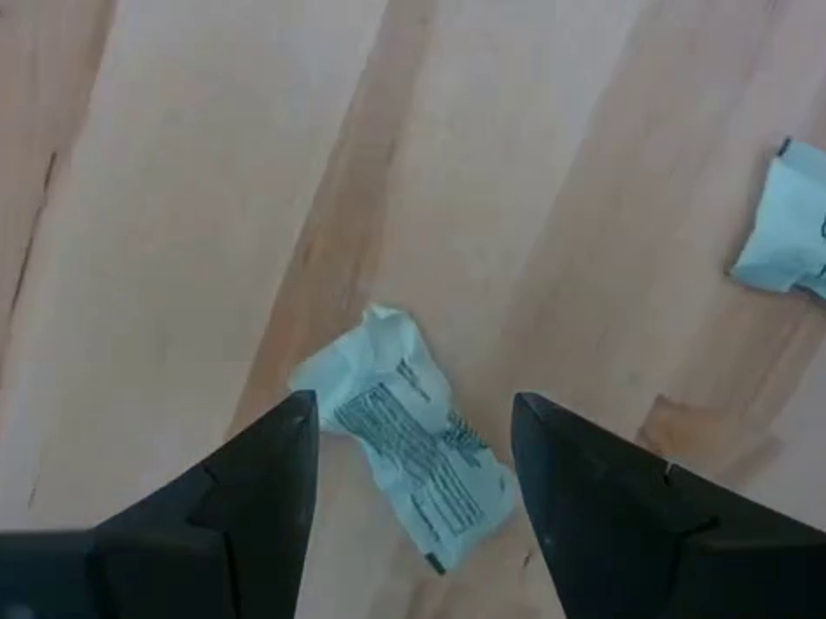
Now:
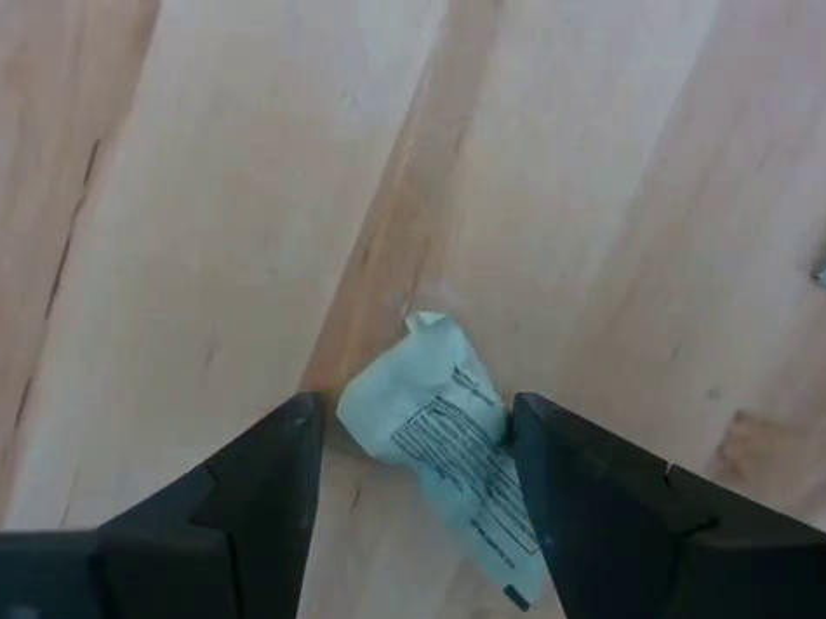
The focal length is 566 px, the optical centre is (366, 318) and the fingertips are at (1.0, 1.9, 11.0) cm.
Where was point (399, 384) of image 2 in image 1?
[346, 371]
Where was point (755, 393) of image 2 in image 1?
[674, 380]
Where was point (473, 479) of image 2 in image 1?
[408, 458]
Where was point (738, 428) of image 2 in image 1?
[658, 412]
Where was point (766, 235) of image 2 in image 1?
[680, 234]
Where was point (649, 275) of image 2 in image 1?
[572, 272]
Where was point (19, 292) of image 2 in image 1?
out of view
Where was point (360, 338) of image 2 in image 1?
[306, 328]
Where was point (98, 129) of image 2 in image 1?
[55, 142]
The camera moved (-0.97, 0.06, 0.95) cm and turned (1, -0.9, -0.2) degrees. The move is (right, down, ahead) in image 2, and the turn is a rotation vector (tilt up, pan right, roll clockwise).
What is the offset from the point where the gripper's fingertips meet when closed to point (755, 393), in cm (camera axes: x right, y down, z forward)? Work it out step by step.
In image 1: (674, 380)
Lens distortion: small
Corrected for the turn = (674, 380) rotated by (-1, 0.9, 0.2) degrees = (686, 392)
Shift in x = 686 − 755 = -69 px
Pixels from centre = 686 − 366 = 320 px
Depth = (focal length × move right − pixels from centre × move ahead) ÷ shift = (566 × (-0.97) − 320 × 0.95) ÷ (-69) = (-549.02 − 304) ÷ (-69) = -853.02 ÷ (-69) = 12.4 cm
Right of the camera = (x − centre x) × depth ÷ focal length = (755 − 366) × 12.4 ÷ 566 = 8.5 cm
Down from the camera = (y − centre y) × depth ÷ focal length = (393 − 318) × 12.4 ÷ 566 = 1.6 cm
From the fingertips = (right, down, depth) − fingertips = (8.5, 1.6, 12.4) − (1.0, 1.9, 11.0) = (7.5, -0.3, 1.4) cm
Between the fingers? no
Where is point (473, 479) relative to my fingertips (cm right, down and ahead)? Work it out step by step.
In image 1: (408, 458)
Lens distortion: small
Corrected for the turn = (408, 458) rotated by (-1, 0.9, 0.2) degrees = (417, 469)
Shift in x = 417 − 473 = -56 px
Pixels from centre = 417 − 366 = 51 px
Depth = (focal length × move right − pixels from centre × move ahead) ÷ shift = (566 × (-0.97) − 51 × 0.95) ÷ (-56) = (-549.02 − 48.45) ÷ (-56) = -597.47 ÷ (-56) = 10.7 cm
Right of the camera = (x − centre x) × depth ÷ focal length = (473 − 366) × 10.7 ÷ 566 = 2.0 cm
Down from the camera = (y − centre y) × depth ÷ focal length = (479 − 318) × 10.7 ÷ 566 = 3.0 cm
From the fingertips = (right, down, depth) − fingertips = (2.0, 3.0, 10.7) − (1.0, 1.9, 11.0) = (1.0, 1.1, -0.3) cm
Between the fingers? maybe
